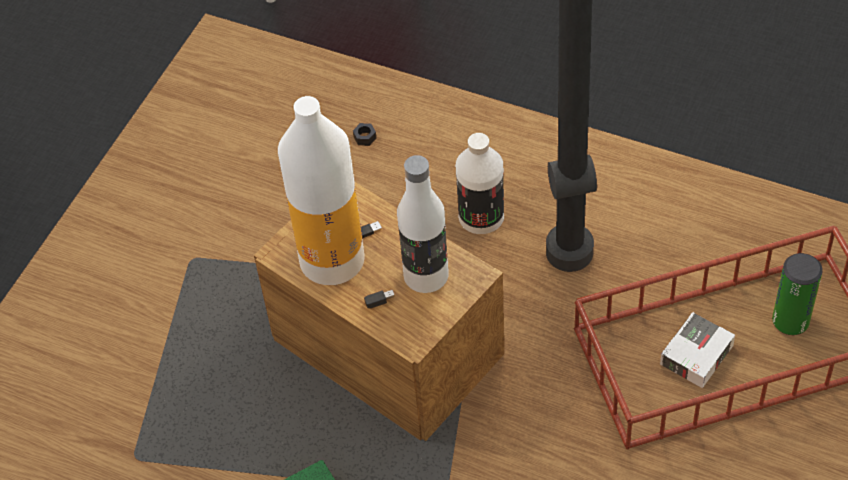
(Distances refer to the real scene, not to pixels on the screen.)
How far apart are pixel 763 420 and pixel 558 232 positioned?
1.297 feet

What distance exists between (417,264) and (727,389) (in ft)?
1.494

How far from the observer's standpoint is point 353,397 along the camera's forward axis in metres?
2.292

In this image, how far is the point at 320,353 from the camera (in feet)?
7.452

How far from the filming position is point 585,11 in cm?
200.2

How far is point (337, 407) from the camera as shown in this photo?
2.284m

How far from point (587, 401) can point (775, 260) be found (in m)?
0.371

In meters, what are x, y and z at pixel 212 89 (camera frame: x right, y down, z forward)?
(-0.345, -0.245, 2.654)

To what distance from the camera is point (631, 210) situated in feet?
8.081

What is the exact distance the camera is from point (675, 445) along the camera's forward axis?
7.287 feet

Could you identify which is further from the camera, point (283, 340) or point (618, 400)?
point (283, 340)

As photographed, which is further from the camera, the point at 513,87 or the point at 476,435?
the point at 513,87

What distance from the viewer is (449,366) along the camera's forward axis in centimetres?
217.6

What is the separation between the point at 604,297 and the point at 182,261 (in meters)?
0.640

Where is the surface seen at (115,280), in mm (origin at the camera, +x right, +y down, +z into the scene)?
(-462, 61, 2435)

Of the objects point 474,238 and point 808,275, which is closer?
point 808,275

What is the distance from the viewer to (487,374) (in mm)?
2304

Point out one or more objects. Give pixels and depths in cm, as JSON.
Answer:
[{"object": "nut", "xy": [364, 139], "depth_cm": 255.3}, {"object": "bottle", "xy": [480, 186], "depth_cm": 235.8}]
